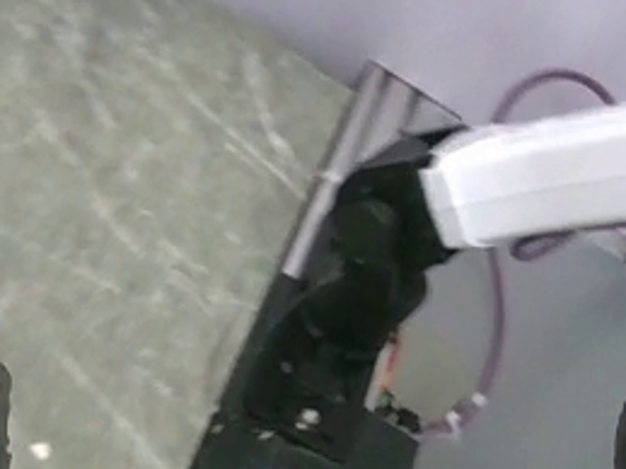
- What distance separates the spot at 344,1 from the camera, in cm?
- 85.9 cm.
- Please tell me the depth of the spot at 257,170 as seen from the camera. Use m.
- 0.741 m.
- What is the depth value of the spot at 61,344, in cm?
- 57.4 cm.
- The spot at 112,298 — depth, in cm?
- 61.0 cm.
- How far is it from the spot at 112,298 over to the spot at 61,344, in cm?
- 4.7 cm.
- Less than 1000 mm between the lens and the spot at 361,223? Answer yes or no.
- Yes.
